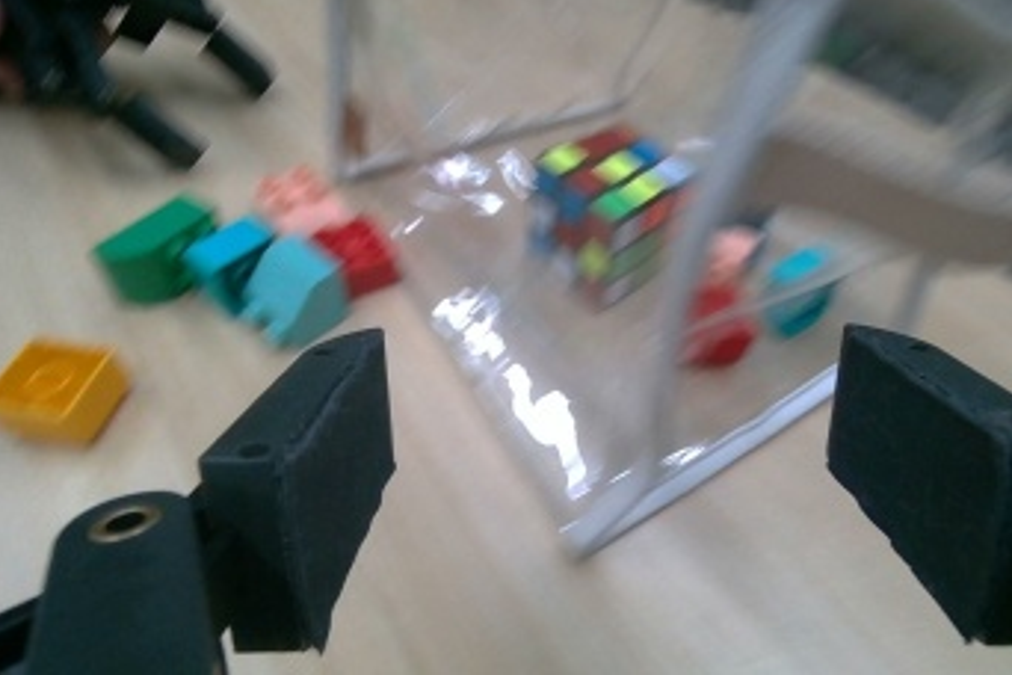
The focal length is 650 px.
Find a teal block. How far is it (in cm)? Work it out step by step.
Location: (291, 294)
Endpoints: (264, 332), (328, 258)
Size in pixels = √((328 - 264)² + (332 - 258)²) = 98 px
Actual size ≈ 4.3 cm
Depth = focal length × actual size / size in pixels = 650 × 4.3 / 98 = 28.5 cm
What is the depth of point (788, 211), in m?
0.135
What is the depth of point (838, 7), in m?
0.098
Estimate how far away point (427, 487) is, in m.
0.243
